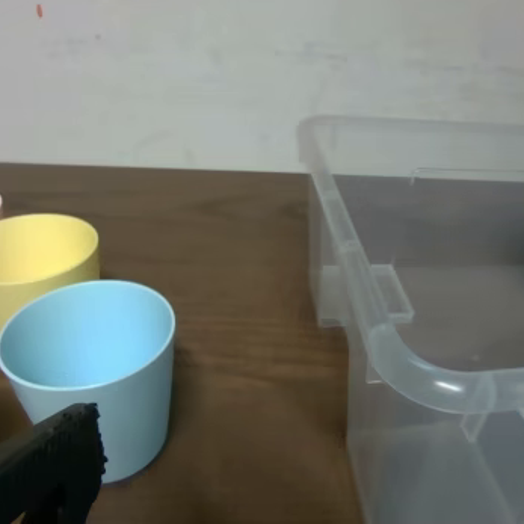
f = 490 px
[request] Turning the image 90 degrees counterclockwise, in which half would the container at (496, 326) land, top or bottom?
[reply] Top.
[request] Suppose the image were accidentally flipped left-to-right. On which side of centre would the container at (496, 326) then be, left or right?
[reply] Left.
